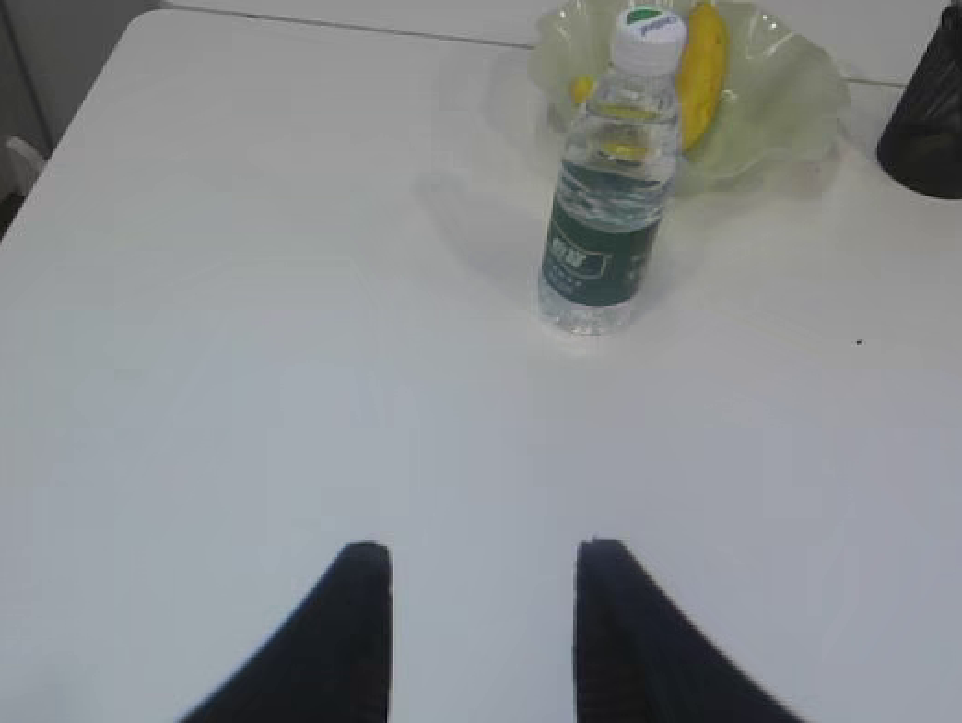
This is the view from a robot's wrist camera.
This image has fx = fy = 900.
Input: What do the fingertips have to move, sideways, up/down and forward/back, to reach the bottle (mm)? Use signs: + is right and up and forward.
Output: (68, 13, 340)
